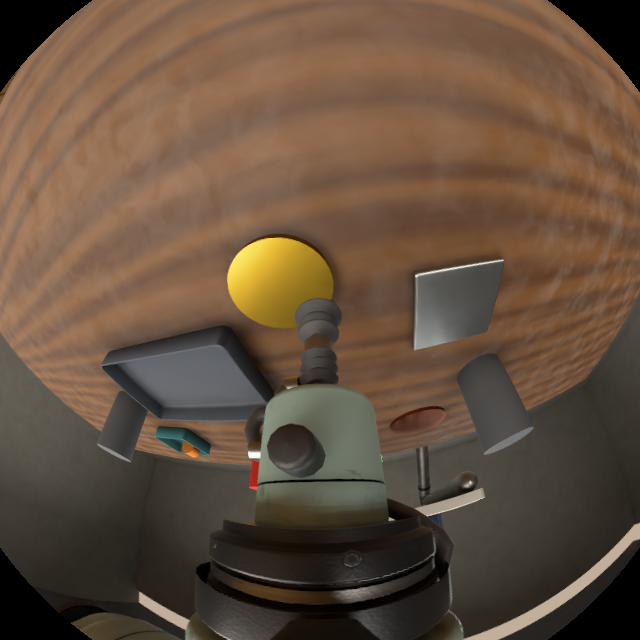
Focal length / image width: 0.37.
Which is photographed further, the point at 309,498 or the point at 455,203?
the point at 455,203

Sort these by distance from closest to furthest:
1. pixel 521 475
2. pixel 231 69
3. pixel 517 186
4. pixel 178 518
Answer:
pixel 231 69 < pixel 517 186 < pixel 521 475 < pixel 178 518

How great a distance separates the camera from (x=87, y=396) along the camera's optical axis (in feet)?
1.140

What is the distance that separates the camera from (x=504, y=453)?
2.664 meters

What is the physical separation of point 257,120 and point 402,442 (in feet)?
1.773

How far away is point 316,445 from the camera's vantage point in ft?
0.155

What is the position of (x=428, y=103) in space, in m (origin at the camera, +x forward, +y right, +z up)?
(0.091, 0.067, 0.133)

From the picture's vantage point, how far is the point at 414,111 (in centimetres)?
9.6

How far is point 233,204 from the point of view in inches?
5.37

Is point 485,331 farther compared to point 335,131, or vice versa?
point 485,331

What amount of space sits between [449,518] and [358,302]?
410.8 cm

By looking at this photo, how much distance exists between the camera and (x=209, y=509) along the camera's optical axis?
3115mm

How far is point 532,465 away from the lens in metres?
2.261

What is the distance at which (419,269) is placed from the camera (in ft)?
0.563

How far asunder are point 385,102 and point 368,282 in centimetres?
13.1

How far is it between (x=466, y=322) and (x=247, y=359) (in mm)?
217

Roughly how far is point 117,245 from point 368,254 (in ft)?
0.692

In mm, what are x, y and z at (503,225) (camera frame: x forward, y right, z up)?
(141, 149, 77)

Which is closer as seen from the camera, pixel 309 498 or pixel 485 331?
pixel 309 498

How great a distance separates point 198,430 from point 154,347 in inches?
10.48

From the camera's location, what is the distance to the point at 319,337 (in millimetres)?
105

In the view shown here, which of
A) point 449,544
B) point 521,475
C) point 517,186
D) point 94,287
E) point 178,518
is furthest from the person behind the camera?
point 178,518

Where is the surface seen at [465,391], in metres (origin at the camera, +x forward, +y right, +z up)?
(0.248, 0.182, -0.089)
